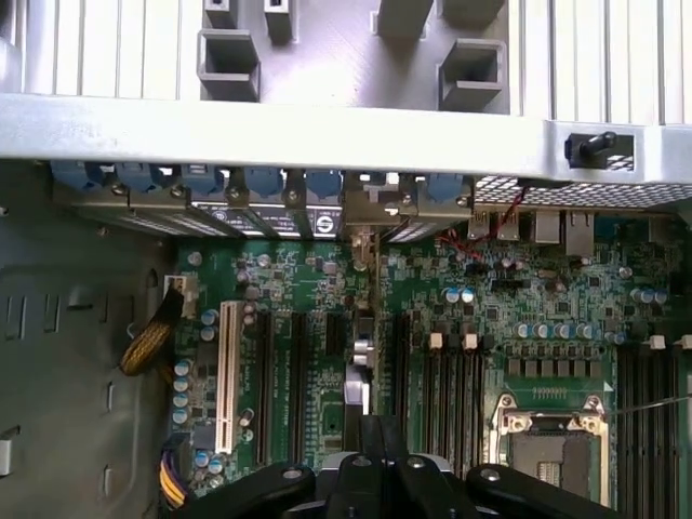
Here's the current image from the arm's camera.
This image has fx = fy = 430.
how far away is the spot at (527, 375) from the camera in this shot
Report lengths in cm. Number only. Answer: 25.6
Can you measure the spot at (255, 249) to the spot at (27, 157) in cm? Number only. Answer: 15.7
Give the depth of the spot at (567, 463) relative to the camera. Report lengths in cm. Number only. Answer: 26.0
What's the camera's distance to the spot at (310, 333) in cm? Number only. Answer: 25.9
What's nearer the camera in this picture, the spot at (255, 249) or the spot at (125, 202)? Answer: spot at (125, 202)
